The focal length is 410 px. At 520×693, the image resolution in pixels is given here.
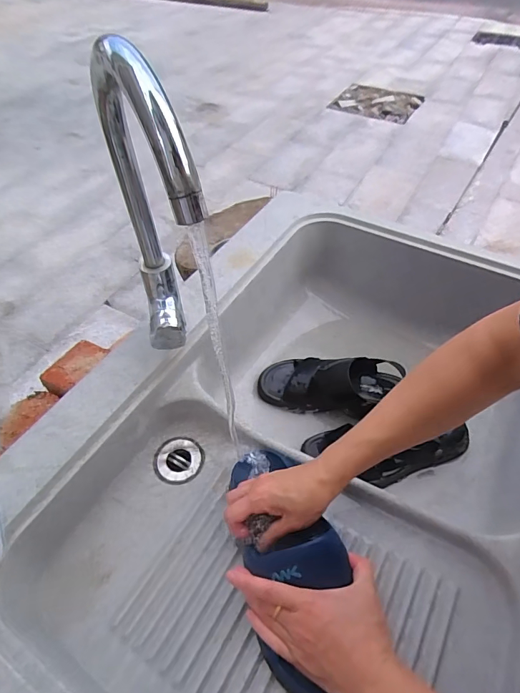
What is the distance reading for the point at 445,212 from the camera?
2020 mm

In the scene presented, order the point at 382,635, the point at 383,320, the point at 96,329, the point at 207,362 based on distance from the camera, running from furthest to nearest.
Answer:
the point at 96,329 > the point at 383,320 > the point at 207,362 > the point at 382,635

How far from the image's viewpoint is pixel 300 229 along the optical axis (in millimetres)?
719

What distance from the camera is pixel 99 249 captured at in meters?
1.805

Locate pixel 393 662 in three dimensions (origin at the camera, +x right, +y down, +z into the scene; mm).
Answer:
(104, 248, 324)

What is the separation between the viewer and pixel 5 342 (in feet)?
4.796

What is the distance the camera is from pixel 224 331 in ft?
2.052

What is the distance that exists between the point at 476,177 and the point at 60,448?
8.158ft

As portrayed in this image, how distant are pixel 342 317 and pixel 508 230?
1.587 meters

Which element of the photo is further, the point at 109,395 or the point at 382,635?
the point at 109,395

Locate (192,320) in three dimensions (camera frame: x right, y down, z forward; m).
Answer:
(-0.096, -0.036, 0.575)

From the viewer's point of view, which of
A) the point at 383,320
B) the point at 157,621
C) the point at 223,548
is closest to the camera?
the point at 157,621

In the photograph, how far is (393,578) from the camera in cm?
42.1

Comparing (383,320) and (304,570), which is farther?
(383,320)

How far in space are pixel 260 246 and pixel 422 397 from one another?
1.306 feet

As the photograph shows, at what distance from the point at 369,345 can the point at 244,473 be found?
1.330 ft

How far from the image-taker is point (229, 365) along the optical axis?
686mm

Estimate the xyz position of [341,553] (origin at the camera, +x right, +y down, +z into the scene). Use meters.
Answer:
(0.077, 0.196, 0.391)

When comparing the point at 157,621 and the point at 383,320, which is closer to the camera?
the point at 157,621

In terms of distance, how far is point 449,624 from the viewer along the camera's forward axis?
0.387m

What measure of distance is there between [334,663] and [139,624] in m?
0.199

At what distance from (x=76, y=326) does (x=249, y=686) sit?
1.396 meters

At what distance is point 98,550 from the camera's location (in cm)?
46.0
